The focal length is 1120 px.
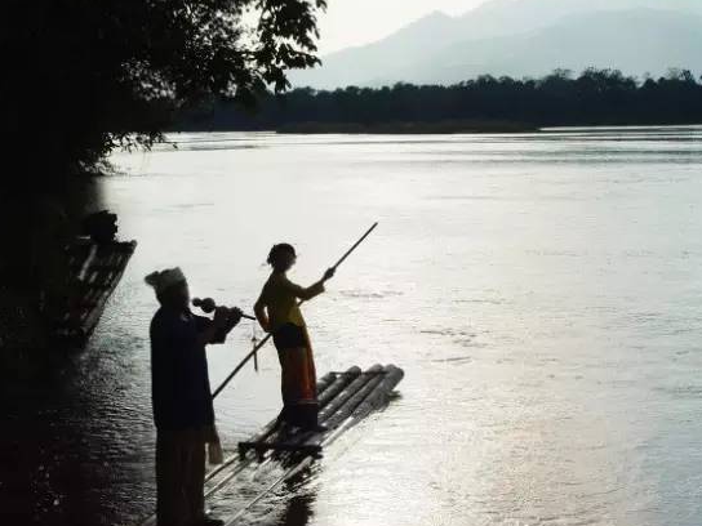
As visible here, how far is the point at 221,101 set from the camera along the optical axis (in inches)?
501

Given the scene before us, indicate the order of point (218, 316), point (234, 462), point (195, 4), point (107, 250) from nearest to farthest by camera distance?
point (218, 316), point (234, 462), point (195, 4), point (107, 250)

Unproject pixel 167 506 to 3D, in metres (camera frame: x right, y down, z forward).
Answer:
(-1.11, 1.46, 6.70)

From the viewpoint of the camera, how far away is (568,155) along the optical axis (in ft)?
239

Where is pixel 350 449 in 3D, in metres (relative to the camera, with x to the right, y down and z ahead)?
(-0.01, 1.53, 9.15)

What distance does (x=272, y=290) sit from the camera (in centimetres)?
884

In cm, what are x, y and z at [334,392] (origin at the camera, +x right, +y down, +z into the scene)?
(-15, 123, 1060)

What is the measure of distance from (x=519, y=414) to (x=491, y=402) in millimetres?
490

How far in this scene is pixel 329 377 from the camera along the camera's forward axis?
440 inches

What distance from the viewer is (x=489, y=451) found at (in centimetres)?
918

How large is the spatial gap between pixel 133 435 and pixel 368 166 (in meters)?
55.2

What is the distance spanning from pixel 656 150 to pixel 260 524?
73.0m

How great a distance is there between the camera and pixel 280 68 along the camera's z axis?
11.8 meters

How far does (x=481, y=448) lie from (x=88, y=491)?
326 cm

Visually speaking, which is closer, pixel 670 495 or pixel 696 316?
pixel 670 495

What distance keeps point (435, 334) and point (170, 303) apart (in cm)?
825

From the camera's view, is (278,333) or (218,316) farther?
(278,333)

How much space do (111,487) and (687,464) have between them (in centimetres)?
447

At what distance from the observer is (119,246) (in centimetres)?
1538

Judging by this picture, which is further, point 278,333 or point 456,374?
point 456,374

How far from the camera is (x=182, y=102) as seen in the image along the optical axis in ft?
44.2

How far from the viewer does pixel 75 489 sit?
26.2 feet

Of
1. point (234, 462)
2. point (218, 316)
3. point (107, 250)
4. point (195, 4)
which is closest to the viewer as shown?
point (218, 316)
